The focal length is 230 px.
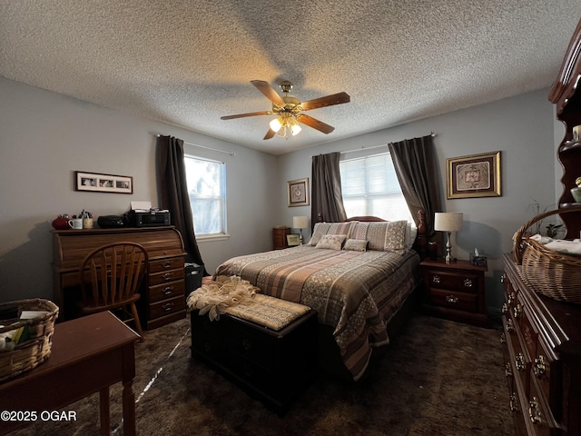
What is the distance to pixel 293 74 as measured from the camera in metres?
2.15

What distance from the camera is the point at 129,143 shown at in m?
2.96

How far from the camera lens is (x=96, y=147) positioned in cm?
270

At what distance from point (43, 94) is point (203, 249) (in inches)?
97.0

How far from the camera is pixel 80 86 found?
234 cm

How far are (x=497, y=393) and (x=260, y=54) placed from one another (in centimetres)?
293

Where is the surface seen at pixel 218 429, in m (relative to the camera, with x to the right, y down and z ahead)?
(-0.40, 1.18, 1.30)

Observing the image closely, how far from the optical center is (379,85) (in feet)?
7.92

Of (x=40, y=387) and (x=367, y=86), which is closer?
(x=40, y=387)

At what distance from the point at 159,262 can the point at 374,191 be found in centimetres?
319

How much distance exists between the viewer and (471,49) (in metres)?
1.88

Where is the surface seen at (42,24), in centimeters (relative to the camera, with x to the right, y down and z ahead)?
(-166, -130, 157)

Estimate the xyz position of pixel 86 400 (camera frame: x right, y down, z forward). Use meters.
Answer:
(-1.32, 1.18, 1.51)

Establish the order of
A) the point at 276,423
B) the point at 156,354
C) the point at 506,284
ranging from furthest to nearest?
1. the point at 156,354
2. the point at 506,284
3. the point at 276,423

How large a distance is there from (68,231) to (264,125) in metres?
2.54

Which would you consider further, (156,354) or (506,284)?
(156,354)

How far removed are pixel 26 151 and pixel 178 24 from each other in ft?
6.65

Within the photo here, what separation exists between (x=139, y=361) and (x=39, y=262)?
1.50 metres

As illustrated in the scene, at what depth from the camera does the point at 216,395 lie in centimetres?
155

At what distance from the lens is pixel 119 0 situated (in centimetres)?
141

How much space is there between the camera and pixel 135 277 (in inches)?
85.5

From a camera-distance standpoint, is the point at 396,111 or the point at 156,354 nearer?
the point at 156,354

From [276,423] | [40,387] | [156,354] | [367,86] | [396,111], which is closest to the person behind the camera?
[40,387]
